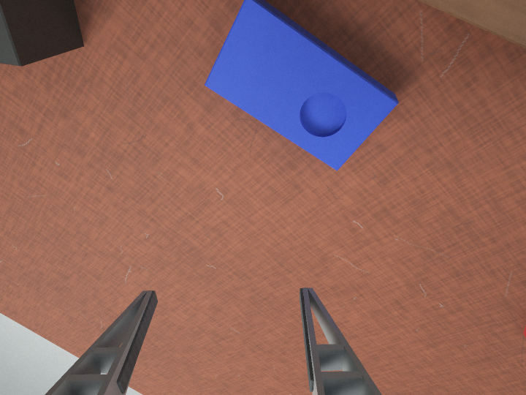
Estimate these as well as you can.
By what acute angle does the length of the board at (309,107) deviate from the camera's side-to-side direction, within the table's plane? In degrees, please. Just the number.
31
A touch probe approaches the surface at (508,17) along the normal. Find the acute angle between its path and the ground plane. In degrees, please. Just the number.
90
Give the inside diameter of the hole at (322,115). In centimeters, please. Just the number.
1.8
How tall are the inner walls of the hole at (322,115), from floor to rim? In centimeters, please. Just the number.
0.3
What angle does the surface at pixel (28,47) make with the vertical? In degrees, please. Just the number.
0
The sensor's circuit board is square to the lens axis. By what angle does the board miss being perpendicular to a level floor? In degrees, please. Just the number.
53
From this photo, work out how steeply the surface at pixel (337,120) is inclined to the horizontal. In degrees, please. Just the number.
0
